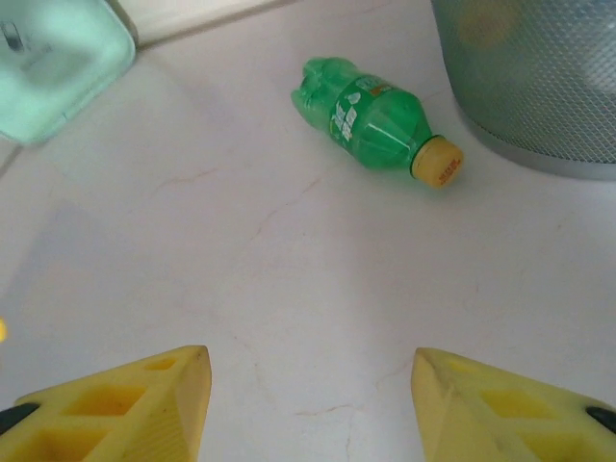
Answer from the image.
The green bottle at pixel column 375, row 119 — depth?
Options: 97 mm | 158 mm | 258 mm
258 mm
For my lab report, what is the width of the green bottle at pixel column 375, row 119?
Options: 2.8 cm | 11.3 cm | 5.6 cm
5.6 cm
